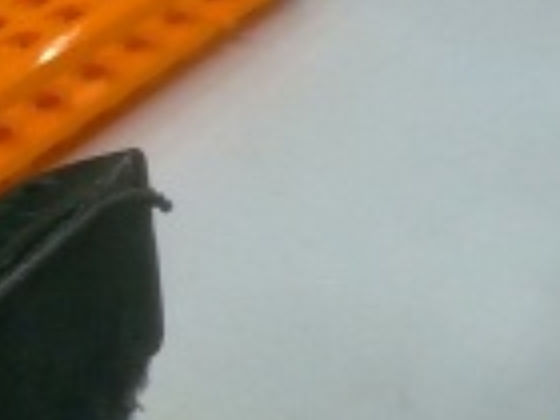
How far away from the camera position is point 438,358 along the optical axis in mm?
263

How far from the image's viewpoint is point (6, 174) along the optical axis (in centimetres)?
35.3

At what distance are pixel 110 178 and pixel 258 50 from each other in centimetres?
33.0

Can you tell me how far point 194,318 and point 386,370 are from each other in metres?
0.068

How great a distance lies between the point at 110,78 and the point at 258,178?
0.261 ft

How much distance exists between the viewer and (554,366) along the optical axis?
9.86 inches

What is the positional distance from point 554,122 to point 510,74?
0.036m

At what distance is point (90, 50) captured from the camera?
35.4cm

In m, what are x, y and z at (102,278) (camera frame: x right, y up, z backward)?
(-0.014, -0.005, -0.076)

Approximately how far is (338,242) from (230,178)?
5.8cm

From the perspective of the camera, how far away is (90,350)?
7.6cm

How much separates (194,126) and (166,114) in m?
0.017

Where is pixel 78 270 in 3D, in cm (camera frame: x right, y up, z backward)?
(-1.5, -0.4, -7.3)

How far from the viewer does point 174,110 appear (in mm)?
383

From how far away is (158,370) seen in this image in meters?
0.288

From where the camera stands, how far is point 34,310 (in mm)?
68

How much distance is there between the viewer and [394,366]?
0.870ft

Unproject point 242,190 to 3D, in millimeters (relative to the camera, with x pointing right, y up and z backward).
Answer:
(-12, 8, -337)
